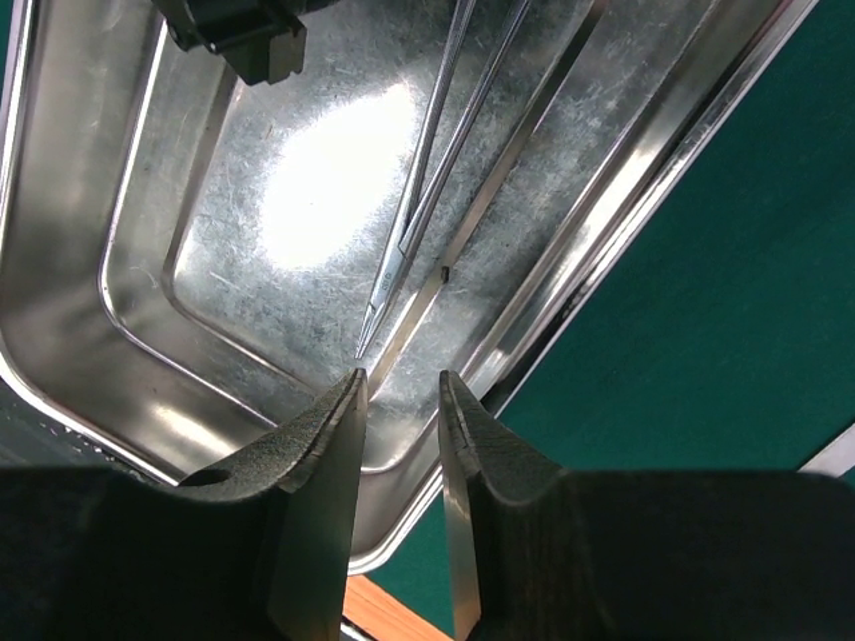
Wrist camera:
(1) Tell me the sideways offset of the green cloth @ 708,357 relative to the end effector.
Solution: It comes to 0.099 metres right.
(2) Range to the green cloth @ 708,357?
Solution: The depth is 0.167 metres.
